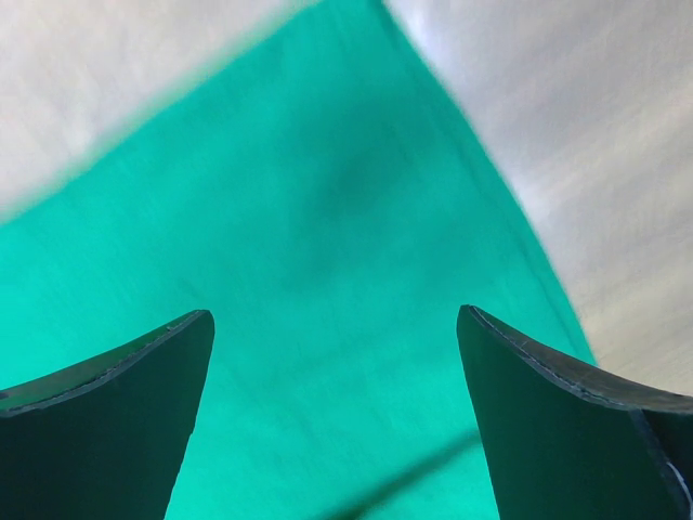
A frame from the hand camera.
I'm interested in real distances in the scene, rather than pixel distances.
The segment joining the spot at pixel (242, 291) and the spot at pixel (546, 183) has a length of 6.4 inches.
In this image, the depth of the spot at pixel (546, 183) is roughly 8.2 inches.
The 3D distance between the spot at pixel (513, 428) and the spot at pixel (50, 176) comes to 9.1 inches.
